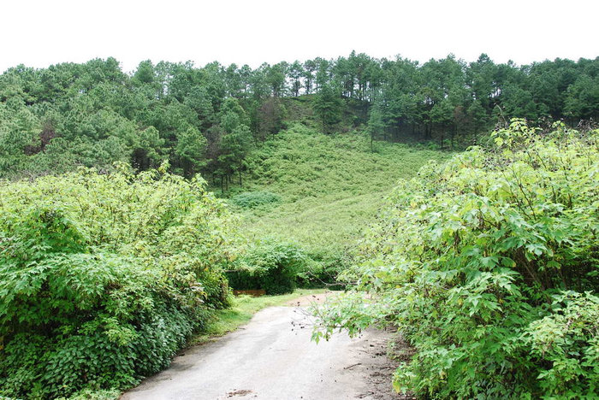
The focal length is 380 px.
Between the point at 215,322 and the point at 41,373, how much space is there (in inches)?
208

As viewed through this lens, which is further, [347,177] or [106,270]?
[347,177]

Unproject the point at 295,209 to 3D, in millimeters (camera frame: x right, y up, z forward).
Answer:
(-372, -950, 36812)

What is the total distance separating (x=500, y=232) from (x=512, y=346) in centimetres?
101

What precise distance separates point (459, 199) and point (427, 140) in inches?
2243

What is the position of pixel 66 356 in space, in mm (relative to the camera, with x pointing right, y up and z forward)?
(-3858, -2598, 6312)

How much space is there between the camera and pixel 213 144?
44.2 meters

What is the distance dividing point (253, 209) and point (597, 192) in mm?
34509

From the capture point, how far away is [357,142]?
182 feet

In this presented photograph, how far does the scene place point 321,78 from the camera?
69.1 meters

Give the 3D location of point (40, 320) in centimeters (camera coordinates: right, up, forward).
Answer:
(-449, -209, 662)

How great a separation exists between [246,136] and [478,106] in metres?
33.3

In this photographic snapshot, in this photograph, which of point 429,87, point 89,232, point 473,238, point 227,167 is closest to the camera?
point 473,238

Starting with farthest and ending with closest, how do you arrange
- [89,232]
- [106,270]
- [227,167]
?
[227,167] → [89,232] → [106,270]

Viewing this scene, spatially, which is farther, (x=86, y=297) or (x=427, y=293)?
(x=86, y=297)

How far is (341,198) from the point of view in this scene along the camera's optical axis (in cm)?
3916

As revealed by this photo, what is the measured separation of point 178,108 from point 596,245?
48424 mm

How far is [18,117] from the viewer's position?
30.7 meters

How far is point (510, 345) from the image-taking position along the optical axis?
11.2 ft

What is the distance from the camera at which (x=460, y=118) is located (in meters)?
54.7

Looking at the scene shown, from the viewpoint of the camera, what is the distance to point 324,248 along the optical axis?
880 inches

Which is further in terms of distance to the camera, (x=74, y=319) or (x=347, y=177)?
(x=347, y=177)

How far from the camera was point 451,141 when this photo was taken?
178 feet
